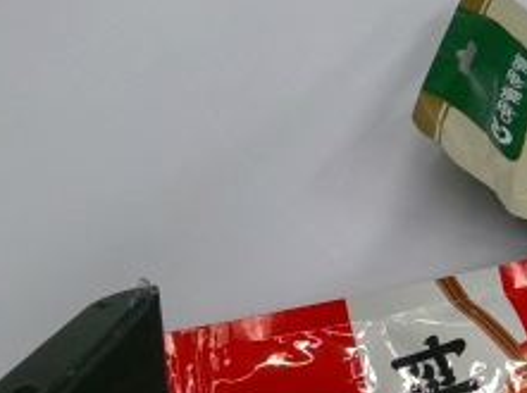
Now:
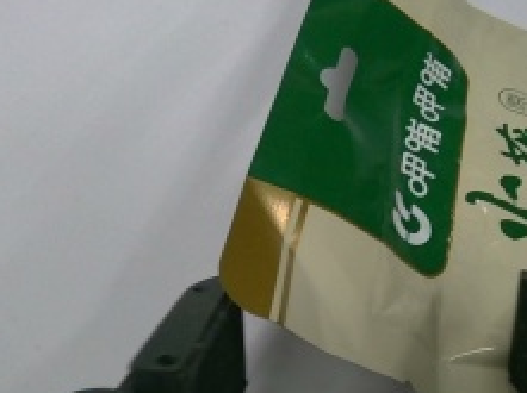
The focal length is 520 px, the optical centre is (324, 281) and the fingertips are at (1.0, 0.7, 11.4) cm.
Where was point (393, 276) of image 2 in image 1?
[490, 151]
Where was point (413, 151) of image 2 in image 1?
[505, 100]
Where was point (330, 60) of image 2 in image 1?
[462, 46]
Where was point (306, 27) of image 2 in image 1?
[450, 29]
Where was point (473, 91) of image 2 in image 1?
out of view
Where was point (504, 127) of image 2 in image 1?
out of view
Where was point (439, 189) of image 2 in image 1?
[518, 121]
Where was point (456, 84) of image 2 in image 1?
out of view
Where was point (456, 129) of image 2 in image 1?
out of view
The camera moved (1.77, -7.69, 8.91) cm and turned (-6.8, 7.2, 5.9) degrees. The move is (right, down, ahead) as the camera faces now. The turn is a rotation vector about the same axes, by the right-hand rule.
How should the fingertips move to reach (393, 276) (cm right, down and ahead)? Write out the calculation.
Same point in image 1: (490, 151)
Lens distortion: small
Corrected for the turn = (490, 151) rotated by (6.8, -7.2, -5.9) degrees = (408, 75)
Parallax in y = 75 - 276 = -201 px
Pixels from centre = 75 - 281 = -206 px
Depth = (focal length * move down - pixels from centre * move ahead) / parallax = (520 * (-7.69) - (-206) * 8.91) / (-201) = (-3998.8 - (-1835.46)) / (-201) = -2163.34 / (-201) = 10.8 cm
Right of the camera = (x - centre x) * depth / focal length = (393 - 324) * 10.8 / 520 = 1.4 cm
Down from the camera = (y - centre y) * depth / focal length = (276 - 281) * 10.8 / 520 = -0.1 cm
Offset = (right, down, depth) - fingertips = (1.4, -0.1, 10.8) - (1.0, 0.7, 11.4) = (0.4, -0.8, -0.6) cm
Between the fingers? yes
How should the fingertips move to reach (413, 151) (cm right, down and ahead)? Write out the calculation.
Same point in image 1: (505, 100)
Lens distortion: small
Corrected for the turn = (505, 100) rotated by (6.8, -7.2, -5.9) degrees = (419, 20)
Parallax in y = 20 - 151 = -131 px
Pixels from centre = 20 - 281 = -261 px
Depth = (focal length * move down - pixels from centre * move ahead) / parallax = (520 * (-7.69) - (-261) * 8.91) / (-131) = (-3998.8 - (-2325.51)) / (-131) = -1673.29 / (-131) = 12.8 cm
Right of the camera = (x - centre x) * depth / focal length = (413 - 324) * 12.8 / 520 = 2.2 cm
Down from the camera = (y - centre y) * depth / focal length = (151 - 281) * 12.8 / 520 = -3.2 cm
Offset = (right, down, depth) - fingertips = (2.2, -3.2, 12.8) - (1.0, 0.7, 11.4) = (1.2, -3.9, 1.4) cm
Between the fingers? no
